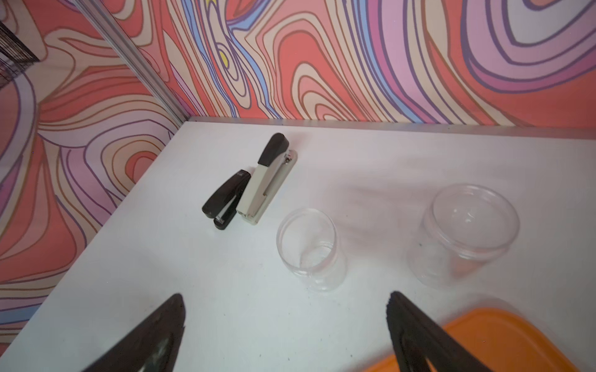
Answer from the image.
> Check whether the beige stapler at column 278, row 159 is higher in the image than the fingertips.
Yes.
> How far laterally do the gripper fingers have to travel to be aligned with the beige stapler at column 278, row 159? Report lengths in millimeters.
Left: 20mm.
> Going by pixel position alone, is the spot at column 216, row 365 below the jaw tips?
Yes.
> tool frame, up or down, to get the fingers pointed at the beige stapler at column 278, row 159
Down.
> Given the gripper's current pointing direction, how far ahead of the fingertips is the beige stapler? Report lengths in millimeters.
About 281mm.
